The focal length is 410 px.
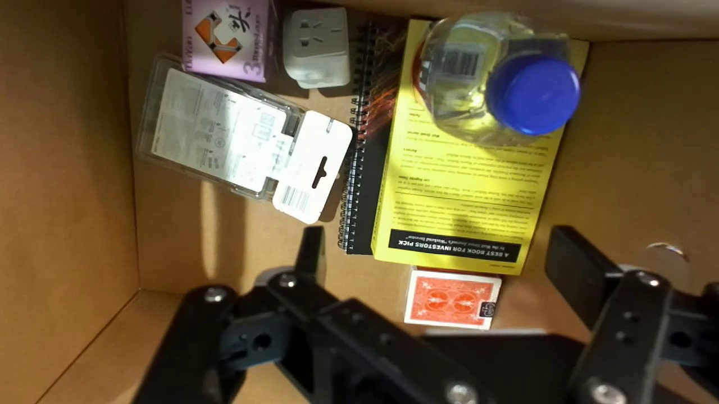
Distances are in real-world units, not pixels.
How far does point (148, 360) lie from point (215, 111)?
226 mm

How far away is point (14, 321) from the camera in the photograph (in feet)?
0.903

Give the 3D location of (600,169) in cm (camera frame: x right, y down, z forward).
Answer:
(16.7, -2.3, 28.8)

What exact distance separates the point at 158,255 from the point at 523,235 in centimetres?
36.7

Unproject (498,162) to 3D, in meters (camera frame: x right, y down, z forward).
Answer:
(0.116, -0.035, 0.350)

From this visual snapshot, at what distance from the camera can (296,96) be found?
14.60 inches

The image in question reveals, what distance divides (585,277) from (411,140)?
227 mm

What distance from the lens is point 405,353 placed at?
0.263 ft

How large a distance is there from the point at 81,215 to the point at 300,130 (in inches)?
7.47

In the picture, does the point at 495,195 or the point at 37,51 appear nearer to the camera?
the point at 37,51

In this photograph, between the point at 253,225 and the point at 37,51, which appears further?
the point at 253,225

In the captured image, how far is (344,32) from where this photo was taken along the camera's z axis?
31.0cm

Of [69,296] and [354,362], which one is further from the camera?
[69,296]

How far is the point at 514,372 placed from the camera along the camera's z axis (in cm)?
8.5

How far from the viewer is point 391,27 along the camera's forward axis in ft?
1.118

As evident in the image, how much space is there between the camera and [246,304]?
4.42 inches

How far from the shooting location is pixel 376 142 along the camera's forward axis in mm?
375

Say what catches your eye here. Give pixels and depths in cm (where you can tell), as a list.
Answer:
- clear package [218,132]
- clear bottle [467,90]
- white adapter [317,48]: 30.6 cm
- yellow book [460,202]: 36.4 cm
- card deck [452,299]: 43.0 cm
- purple carton [228,38]: 29.5 cm
